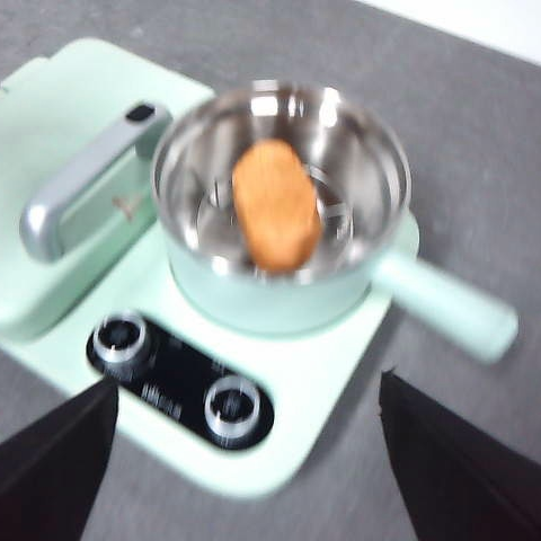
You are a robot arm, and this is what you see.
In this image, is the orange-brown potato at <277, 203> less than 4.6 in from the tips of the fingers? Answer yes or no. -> no
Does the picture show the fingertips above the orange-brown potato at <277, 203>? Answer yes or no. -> no
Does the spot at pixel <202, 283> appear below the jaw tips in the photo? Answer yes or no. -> no
